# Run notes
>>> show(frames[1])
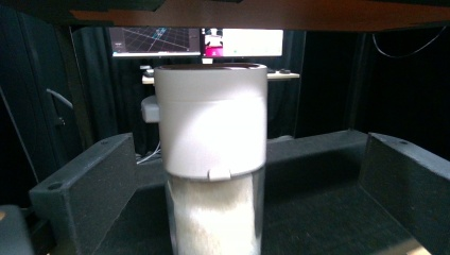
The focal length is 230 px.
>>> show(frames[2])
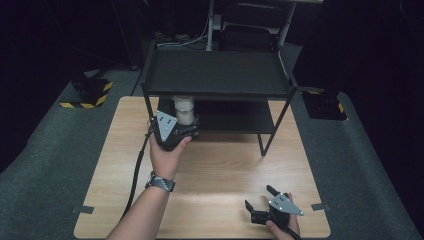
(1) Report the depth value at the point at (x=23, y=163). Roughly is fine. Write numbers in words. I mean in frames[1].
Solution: One hundred three centimetres.
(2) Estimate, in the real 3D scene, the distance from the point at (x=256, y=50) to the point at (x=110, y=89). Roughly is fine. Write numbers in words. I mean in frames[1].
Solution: One hundred seventeen centimetres.
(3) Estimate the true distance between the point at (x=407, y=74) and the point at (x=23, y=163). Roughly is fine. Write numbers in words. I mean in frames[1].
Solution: One hundred seventy-nine centimetres.
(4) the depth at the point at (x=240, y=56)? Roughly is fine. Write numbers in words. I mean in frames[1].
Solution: One hundred eighty centimetres.
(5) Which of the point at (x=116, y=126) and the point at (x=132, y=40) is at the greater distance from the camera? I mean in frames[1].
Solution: The point at (x=116, y=126).
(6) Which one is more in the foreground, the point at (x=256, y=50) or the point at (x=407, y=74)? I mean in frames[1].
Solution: The point at (x=407, y=74).
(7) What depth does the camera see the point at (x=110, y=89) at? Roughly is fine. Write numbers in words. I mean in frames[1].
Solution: One hundred seventy-eight centimetres.
